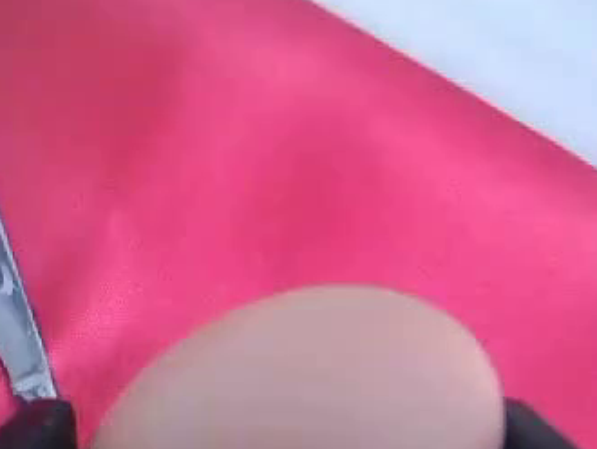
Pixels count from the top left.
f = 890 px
For point x=265, y=76 and point x=239, y=352, which is farther from the camera?
Answer:
Point x=265, y=76
What depth would a depth sensor at the camera report for point x=397, y=272?
Answer:
0.232 m
How far is point x=335, y=104 from me, looking through this camera?
Answer:
0.237 m
Determine whether point x=297, y=111 is positioned at a distance of less than 0.099 m from the camera.
Answer:
No
Camera distance of point x=38, y=46?
Answer:
0.245 m
